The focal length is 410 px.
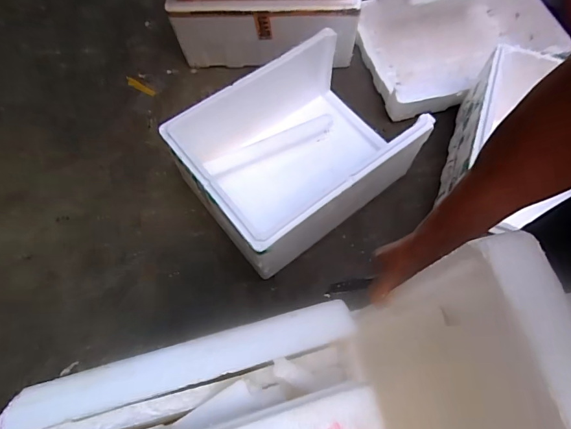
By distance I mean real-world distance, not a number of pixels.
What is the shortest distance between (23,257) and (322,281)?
3.038ft

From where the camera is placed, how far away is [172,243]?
3.969 ft

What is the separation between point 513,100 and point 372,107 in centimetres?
52.0

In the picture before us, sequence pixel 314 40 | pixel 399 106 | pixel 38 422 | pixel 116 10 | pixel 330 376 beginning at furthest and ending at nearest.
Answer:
pixel 116 10
pixel 399 106
pixel 314 40
pixel 330 376
pixel 38 422

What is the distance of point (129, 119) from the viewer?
138.4cm

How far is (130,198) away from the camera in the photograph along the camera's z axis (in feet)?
4.076

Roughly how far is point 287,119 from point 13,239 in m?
0.905

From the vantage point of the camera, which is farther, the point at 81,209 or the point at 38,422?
the point at 81,209

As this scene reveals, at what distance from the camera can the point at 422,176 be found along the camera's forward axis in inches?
52.10

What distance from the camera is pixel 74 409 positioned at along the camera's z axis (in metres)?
0.488

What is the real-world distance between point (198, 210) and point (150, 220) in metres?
0.143

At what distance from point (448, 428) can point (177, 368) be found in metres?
0.386

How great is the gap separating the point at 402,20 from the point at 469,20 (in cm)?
26.0

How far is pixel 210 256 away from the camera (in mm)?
1243

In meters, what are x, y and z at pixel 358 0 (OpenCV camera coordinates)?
(0.215, -0.626, 1.195)

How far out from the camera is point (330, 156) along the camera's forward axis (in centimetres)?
134.3

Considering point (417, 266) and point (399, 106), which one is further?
point (399, 106)

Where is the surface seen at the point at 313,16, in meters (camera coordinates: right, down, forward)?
(0.083, -0.591, 1.218)

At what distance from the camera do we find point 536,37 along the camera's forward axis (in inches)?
53.12

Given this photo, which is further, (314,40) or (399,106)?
(399,106)

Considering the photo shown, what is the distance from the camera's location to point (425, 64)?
4.755 ft

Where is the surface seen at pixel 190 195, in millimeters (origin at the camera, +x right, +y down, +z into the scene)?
(-297, -61, 1282)

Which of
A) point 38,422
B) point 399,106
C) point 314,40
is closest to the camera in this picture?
point 38,422
